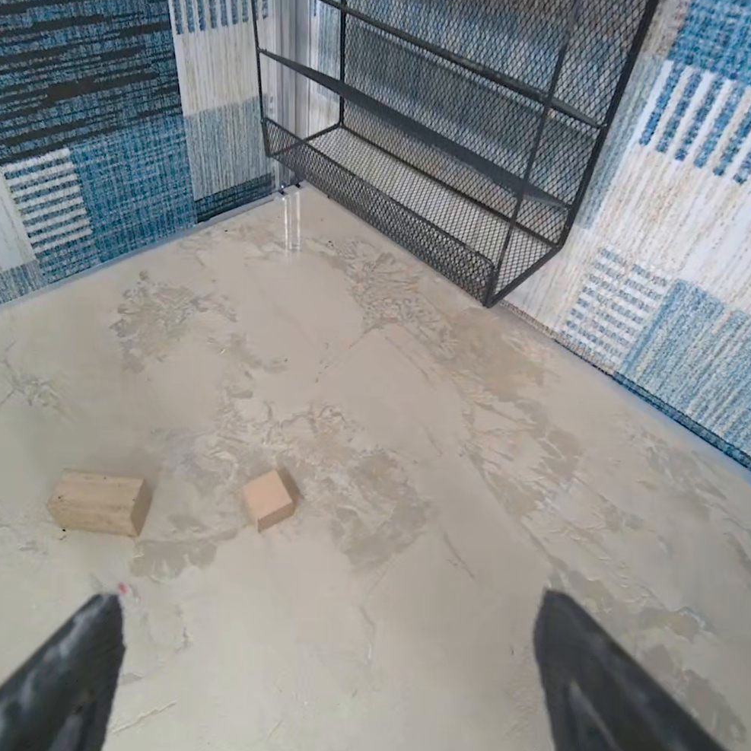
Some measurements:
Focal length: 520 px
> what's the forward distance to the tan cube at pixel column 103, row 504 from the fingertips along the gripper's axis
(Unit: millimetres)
210mm ahead.
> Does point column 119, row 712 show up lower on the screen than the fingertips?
Yes.
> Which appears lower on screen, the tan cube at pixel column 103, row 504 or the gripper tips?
In the frame, the gripper tips appear lower than the tan cube at pixel column 103, row 504.
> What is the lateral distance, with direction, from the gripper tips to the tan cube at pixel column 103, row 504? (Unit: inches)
6.1in left to line up with the tan cube at pixel column 103, row 504.
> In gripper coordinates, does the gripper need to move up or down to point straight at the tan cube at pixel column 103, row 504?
For pointing at the tan cube at pixel column 103, row 504, the required vertical shift in the gripper frame is down.
